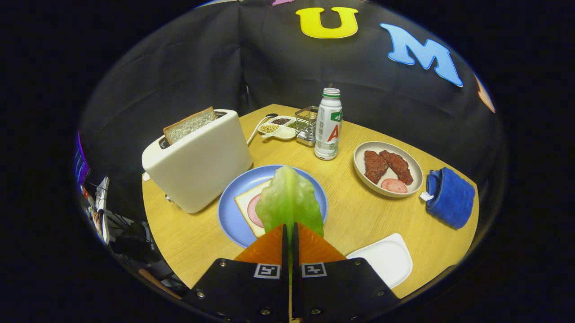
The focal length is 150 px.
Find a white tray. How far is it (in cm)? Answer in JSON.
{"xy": [386, 258], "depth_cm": 16.0}
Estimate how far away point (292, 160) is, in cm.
39.6
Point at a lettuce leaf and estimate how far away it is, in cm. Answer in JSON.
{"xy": [289, 199], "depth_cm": 14.8}
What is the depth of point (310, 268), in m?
0.063
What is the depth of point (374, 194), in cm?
29.5
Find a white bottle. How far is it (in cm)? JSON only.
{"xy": [328, 126], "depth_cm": 31.4}
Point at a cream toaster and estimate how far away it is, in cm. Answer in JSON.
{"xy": [197, 159], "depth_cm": 22.7}
